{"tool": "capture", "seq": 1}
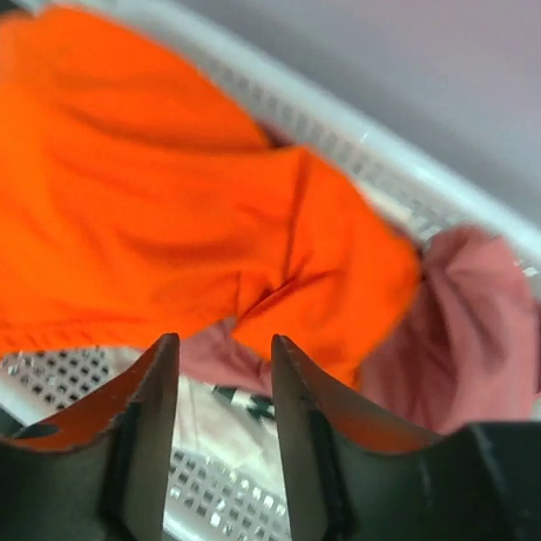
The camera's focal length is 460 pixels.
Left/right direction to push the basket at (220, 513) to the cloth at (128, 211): left.
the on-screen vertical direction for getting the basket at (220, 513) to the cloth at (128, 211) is up
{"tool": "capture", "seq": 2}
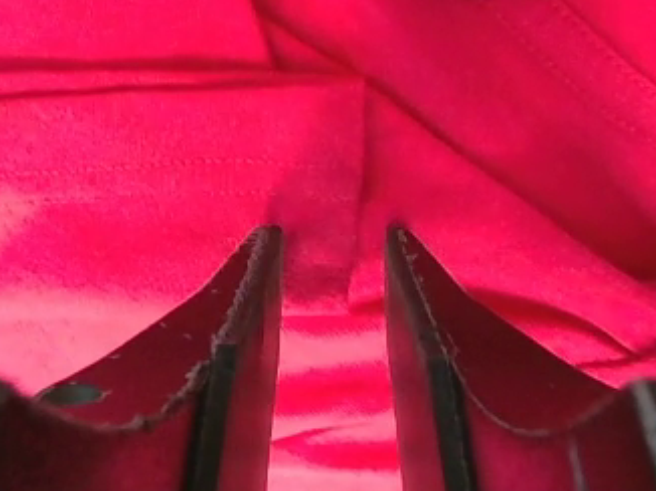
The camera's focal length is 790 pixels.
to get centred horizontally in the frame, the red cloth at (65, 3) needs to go right.
